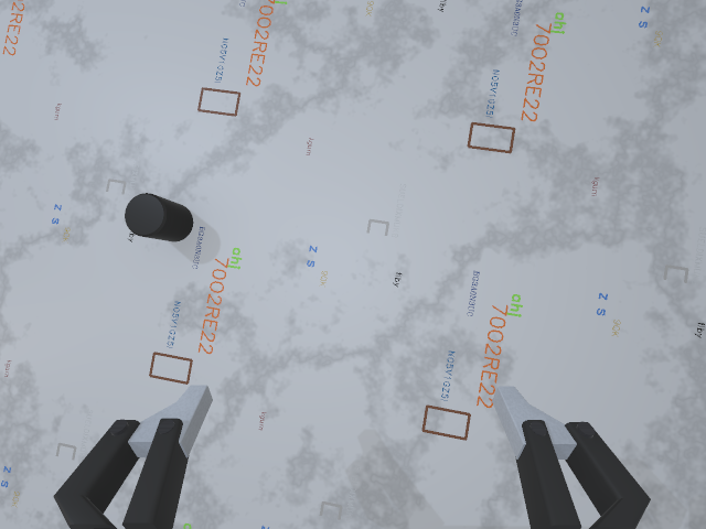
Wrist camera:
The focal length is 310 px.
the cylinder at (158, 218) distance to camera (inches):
6.8
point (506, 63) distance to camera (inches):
7.6
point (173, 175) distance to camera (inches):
8.0
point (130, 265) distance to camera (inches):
8.0
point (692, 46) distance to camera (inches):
7.3
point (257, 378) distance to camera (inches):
7.7
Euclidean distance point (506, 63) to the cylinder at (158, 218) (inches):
8.9
